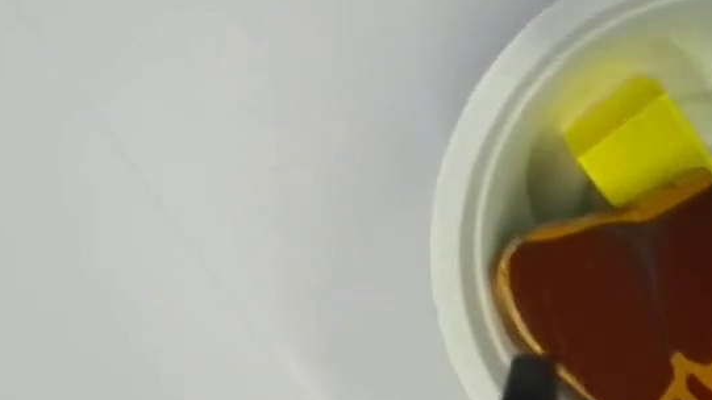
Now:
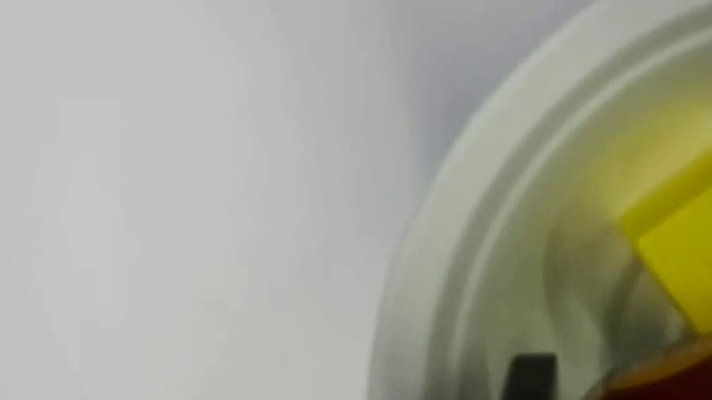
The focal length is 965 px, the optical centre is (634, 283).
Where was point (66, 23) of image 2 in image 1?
[171, 36]
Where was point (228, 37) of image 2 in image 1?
[281, 33]
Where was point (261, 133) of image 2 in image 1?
[313, 97]
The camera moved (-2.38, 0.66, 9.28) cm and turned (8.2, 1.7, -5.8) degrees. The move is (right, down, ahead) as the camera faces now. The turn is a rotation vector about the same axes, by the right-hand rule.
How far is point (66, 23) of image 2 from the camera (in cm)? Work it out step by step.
In image 1: (171, 36)
Lens distortion: small
Without the rotation = (171, 36) rotated by (-8.2, -1.7, 5.8) degrees = (170, 130)
Disparity in y = 130 - 23 = 107 px
Pixels from centre = 130 - 283 = -153 px
Depth = (focal length * move down - pixels from centre * move ahead) / disparity = (965 * 0.66 - (-153) * 9.28) / 107 = (636.9 - (-1419.84)) / 107 = 2056.74 / 107 = 19.2 cm
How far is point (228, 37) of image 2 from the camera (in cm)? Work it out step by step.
In image 1: (281, 33)
Lens distortion: small
Without the rotation = (281, 33) rotated by (-8.2, -1.7, 5.8) degrees = (279, 139)
Disparity in y = 139 - 37 = 102 px
Pixels from centre = 139 - 283 = -144 px
Depth = (focal length * move down - pixels from centre * move ahead) / disparity = (965 * 0.66 - (-144) * 9.28) / 102 = (636.9 - (-1336.32)) / 102 = 1973.22 / 102 = 19.3 cm
